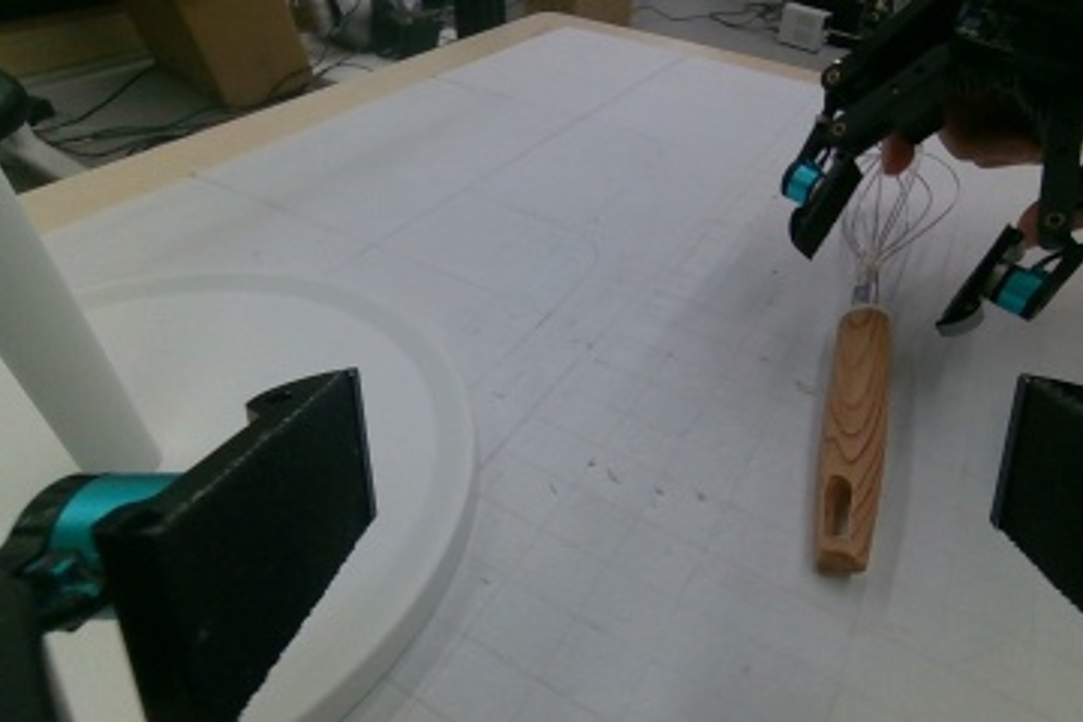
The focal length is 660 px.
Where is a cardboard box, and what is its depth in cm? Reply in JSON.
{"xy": [224, 43], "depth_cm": 164.8}
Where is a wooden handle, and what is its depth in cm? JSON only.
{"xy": [852, 428], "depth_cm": 22.4}
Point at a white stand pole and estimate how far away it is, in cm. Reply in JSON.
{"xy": [34, 323], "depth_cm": 15.8}
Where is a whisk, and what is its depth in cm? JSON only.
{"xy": [897, 206], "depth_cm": 40.1}
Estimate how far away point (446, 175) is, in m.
0.381
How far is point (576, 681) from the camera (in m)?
0.172
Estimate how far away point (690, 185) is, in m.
0.398
